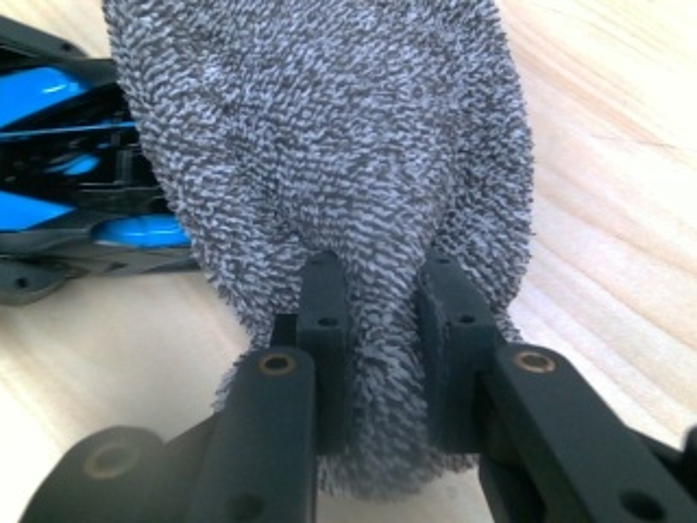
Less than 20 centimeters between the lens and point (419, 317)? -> Yes
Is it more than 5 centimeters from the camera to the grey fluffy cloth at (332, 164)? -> Yes
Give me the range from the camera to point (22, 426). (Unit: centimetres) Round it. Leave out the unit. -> 14
